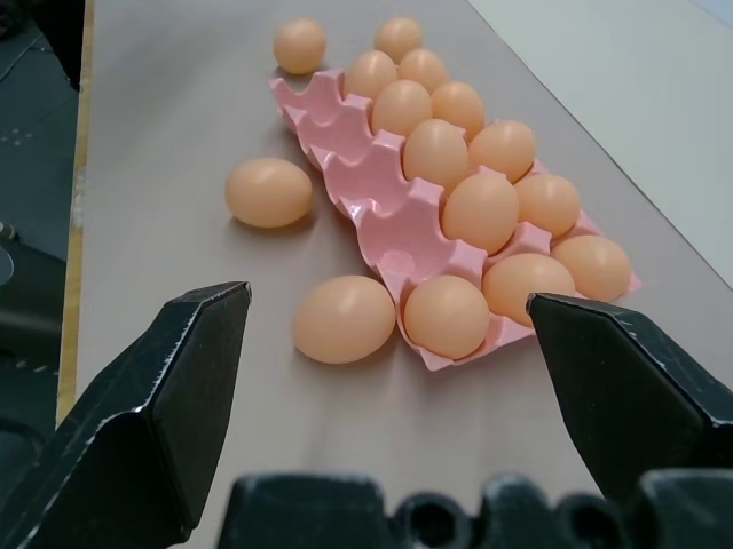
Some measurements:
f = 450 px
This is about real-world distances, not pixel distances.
distance from pixel x=85, y=198 to pixel x=356, y=383	0.19 metres
pixel x=427, y=77 depth estimate	0.32 metres
depth reading for pixel x=85, y=198	0.26 metres
pixel x=160, y=130 depth	0.31 metres
range pixel x=160, y=130 to pixel x=608, y=428	0.32 metres
larger camera distance pixel x=425, y=61 or pixel x=608, y=428	pixel x=425, y=61
lens-to-pixel x=339, y=447 distance	0.19 metres
pixel x=356, y=383 depth from viewpoint	0.21 metres
